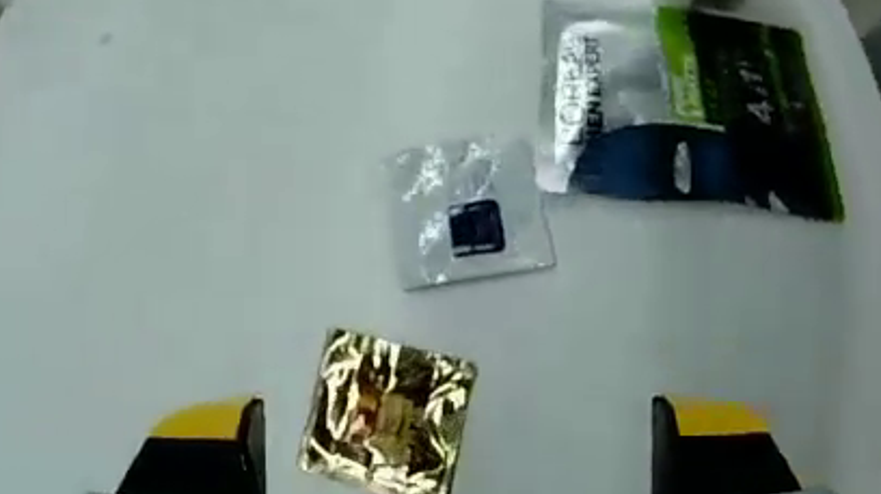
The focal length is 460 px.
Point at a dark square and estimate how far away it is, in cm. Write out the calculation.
Pixel: (467, 214)
Edge pixels: (449, 229), (501, 225)
Size in the image = √((501 - 449)² + (229 - 225)²) = 52 px
Physical size ≈ 2.1 cm
Depth = focal length · physical size / size in the image = 460 · 2.1 / 52 = 18.6 cm
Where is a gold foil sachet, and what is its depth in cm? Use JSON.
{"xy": [391, 419], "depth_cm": 16.5}
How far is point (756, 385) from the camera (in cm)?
14.4
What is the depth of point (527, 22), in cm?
22.7
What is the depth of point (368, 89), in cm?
22.5
